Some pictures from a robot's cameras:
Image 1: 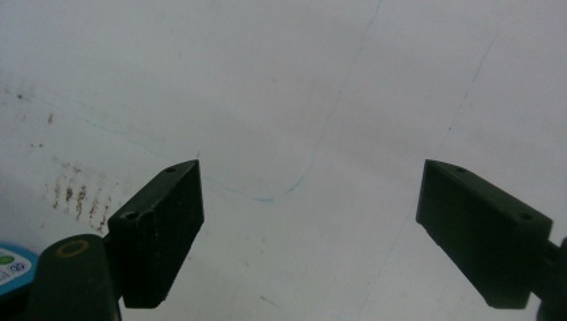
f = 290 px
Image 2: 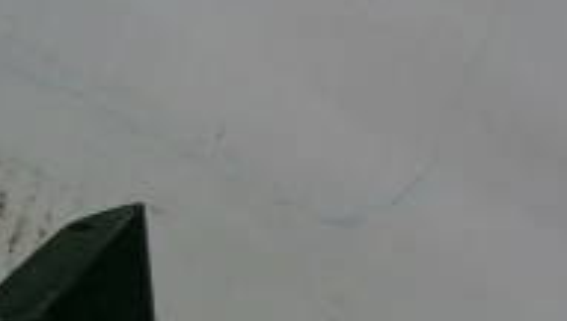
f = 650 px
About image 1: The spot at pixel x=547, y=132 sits 170 mm from the camera.
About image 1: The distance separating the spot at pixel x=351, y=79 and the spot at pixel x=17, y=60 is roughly 257 mm.
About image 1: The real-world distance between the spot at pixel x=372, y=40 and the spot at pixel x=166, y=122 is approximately 151 mm.
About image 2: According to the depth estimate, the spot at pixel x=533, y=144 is 213 mm from the camera.
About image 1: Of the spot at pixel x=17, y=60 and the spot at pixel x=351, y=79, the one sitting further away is the spot at pixel x=17, y=60.
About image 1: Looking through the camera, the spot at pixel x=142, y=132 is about 213 mm away.
